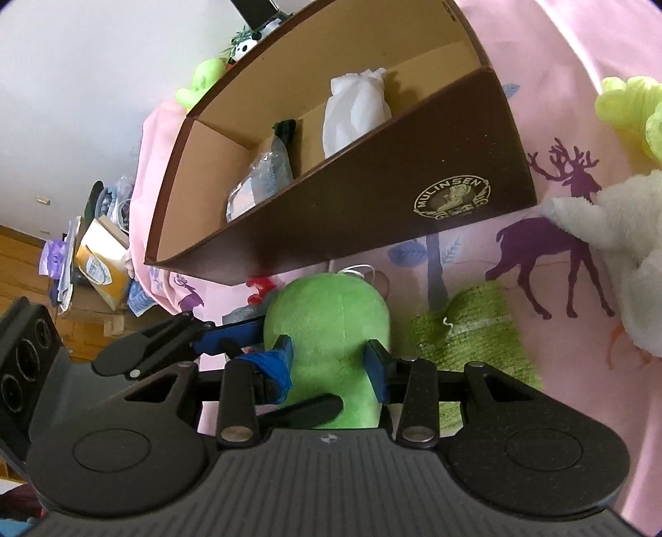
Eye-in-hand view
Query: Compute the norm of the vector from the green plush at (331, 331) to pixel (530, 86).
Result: 22.8cm
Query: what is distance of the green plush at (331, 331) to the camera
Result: 14.2cm
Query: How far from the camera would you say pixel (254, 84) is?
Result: 28.8cm
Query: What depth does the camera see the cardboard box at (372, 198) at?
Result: 14.5cm
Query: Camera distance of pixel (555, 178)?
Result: 15.0cm
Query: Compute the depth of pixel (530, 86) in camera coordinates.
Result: 16.8cm
